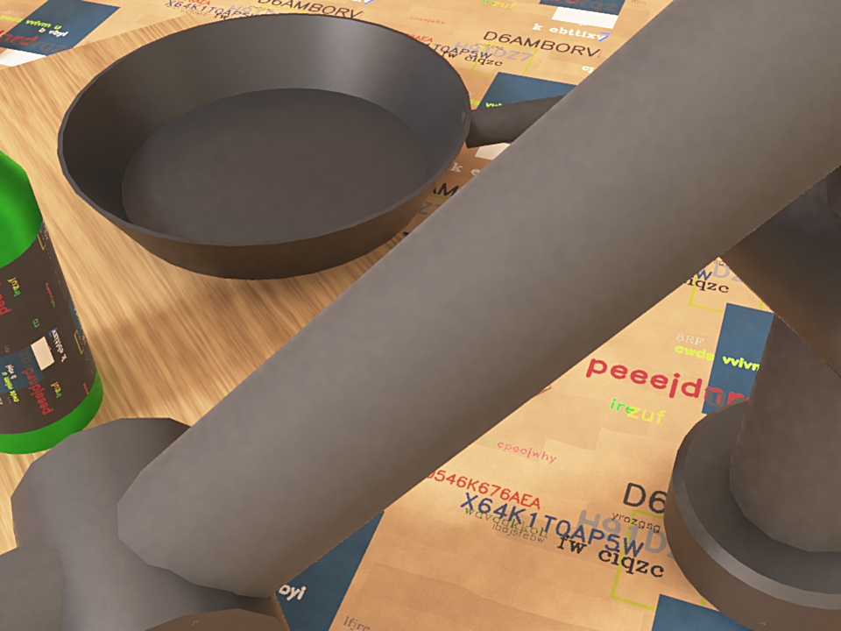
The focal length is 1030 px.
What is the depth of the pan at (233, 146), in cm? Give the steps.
True size ≈ 24.1 cm
Opposite edges: (57, 146), (479, 146)
Apparent size = 479 - 57 = 422 px
Depth = focal length × true size / apparent size = 1030 × 24.1 / 422 = 58.8 cm
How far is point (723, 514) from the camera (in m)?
0.41
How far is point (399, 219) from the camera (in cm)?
56.1
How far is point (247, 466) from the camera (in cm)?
30.8
